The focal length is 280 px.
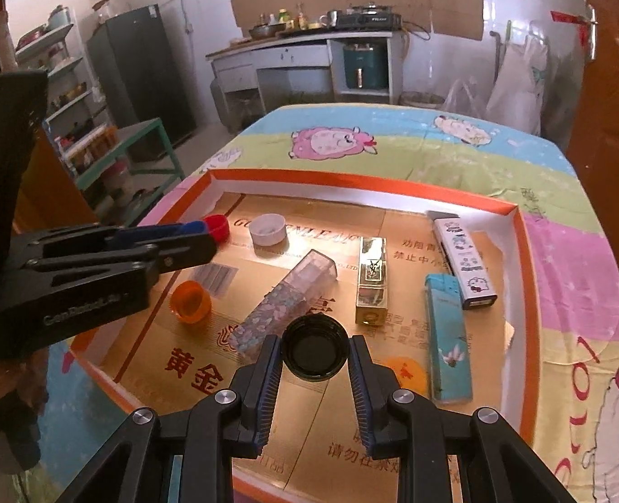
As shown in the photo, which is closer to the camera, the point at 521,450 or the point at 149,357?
the point at 521,450

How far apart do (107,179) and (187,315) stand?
1.963 m

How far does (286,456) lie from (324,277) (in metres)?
0.108

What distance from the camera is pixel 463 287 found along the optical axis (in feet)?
0.513

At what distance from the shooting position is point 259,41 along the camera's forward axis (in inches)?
50.86

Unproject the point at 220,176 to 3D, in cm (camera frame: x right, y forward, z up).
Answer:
(-9.5, 28.1, 8.0)

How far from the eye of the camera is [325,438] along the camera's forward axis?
0.405 feet

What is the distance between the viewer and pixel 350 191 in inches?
9.23

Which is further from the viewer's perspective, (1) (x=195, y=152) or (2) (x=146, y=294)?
(1) (x=195, y=152)

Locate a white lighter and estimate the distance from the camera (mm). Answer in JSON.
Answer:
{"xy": [464, 259], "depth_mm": 170}

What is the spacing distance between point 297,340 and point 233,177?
0.684 ft

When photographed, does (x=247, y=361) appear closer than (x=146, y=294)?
No

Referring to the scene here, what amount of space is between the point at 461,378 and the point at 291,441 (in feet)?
0.318

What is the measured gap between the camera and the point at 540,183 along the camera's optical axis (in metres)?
0.243

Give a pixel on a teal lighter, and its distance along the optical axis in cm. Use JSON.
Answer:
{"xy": [448, 341], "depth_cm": 13.4}

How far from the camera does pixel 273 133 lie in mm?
406

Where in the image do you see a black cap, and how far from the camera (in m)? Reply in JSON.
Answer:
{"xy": [314, 352], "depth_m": 0.116}

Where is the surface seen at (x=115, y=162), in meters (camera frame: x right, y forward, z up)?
(-1.370, 1.558, 0.653)

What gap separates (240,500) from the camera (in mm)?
102

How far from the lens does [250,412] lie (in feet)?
0.223
